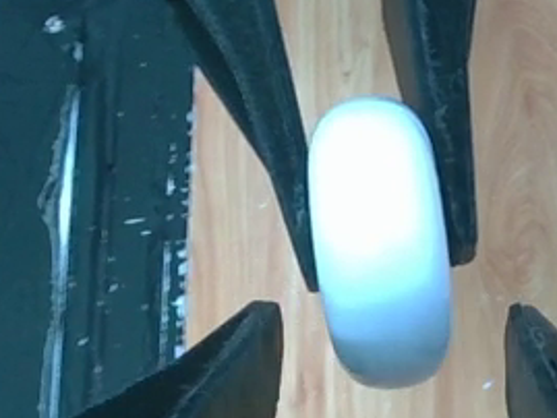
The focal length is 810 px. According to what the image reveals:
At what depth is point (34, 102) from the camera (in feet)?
1.487

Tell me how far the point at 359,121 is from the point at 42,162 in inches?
13.53

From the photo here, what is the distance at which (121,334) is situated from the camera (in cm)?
41.3

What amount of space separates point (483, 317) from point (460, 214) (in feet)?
0.775

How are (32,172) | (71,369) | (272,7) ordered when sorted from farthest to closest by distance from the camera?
(32,172), (71,369), (272,7)

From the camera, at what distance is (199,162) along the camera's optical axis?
1.388 ft

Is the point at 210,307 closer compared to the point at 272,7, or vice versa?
the point at 272,7

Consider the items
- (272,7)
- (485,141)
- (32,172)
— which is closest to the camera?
(272,7)

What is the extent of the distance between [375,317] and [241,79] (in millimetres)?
48

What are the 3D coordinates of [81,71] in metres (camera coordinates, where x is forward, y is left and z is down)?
(0.450, 0.101, -0.072)

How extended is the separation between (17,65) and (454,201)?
0.368 metres

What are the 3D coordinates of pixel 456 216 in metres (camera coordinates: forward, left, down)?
(0.143, -0.032, 0.001)

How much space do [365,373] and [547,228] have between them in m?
0.266

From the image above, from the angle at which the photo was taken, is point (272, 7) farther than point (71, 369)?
No

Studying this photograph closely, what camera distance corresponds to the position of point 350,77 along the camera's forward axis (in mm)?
410

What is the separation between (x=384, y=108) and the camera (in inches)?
5.09

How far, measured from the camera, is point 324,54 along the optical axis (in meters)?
0.417

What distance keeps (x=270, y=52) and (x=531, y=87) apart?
0.276m

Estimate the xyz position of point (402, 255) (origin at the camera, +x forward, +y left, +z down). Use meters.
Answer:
(0.117, -0.018, 0.007)

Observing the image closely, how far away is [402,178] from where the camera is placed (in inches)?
4.73

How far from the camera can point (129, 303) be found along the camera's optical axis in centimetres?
41.6

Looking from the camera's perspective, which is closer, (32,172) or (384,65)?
(384,65)

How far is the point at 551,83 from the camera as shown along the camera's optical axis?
0.380 metres
